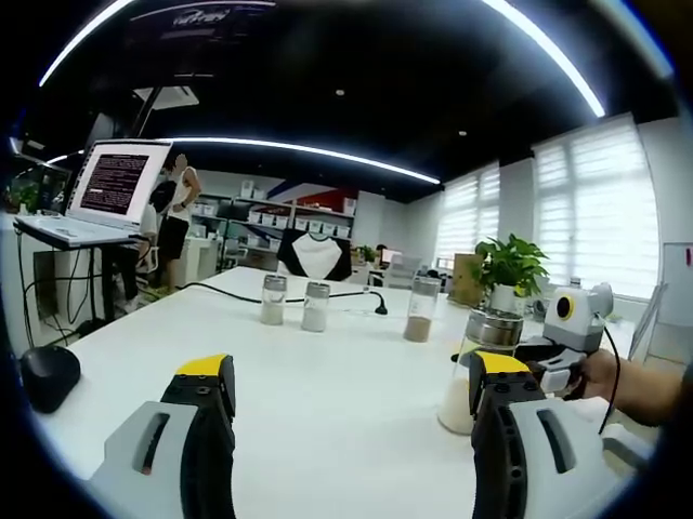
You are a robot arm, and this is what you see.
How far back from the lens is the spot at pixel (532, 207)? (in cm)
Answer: Around 209.1 cm.
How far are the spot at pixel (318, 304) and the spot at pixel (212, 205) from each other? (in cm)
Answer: Approximately 539.3 cm.
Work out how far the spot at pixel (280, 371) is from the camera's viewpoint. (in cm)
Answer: Looks like 24.0 cm.
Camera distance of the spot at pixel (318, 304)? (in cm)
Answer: I'd estimate 40.2 cm.
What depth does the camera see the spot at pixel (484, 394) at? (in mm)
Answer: 72 mm, roughly.
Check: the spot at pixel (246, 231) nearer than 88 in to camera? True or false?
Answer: False.
